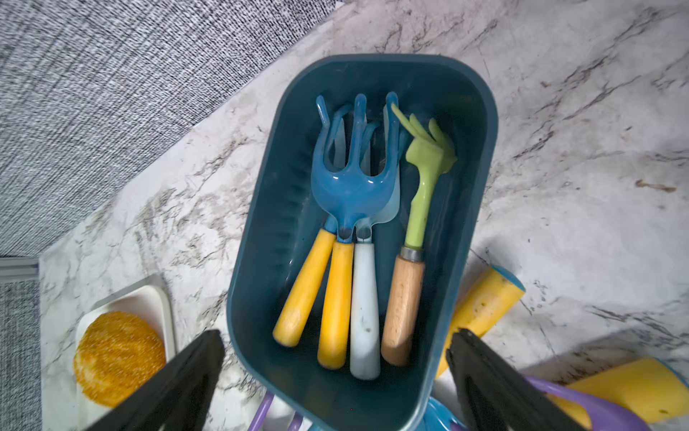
The vertical direction in the picture that takes the dark teal storage box at <441, 90> to the white tray at <147, 302> is down.
Carrying the dark teal storage box at <441, 90> to the white tray at <147, 302> means a horizontal move to the left in the frame.
the dark teal storage box at <441, 90> is the destination; in depth from the camera, the white tray at <147, 302> goes closer
